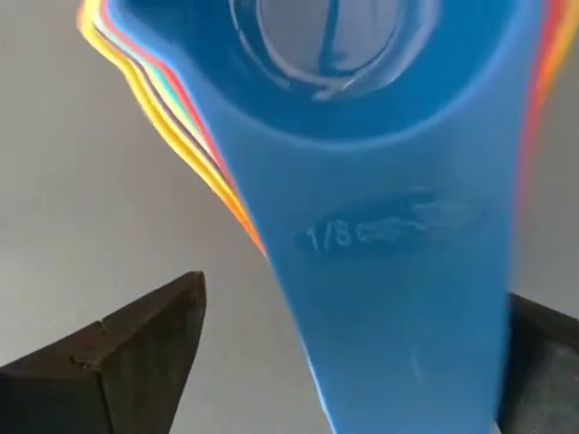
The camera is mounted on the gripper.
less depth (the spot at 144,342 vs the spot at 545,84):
the spot at 144,342
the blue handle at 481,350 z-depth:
8.0 centimeters
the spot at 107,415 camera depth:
6.1 centimeters
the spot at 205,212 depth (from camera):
12.0 centimeters
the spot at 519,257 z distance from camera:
12.2 centimeters
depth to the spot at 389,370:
8.1 centimeters
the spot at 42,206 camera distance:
12.0 centimeters
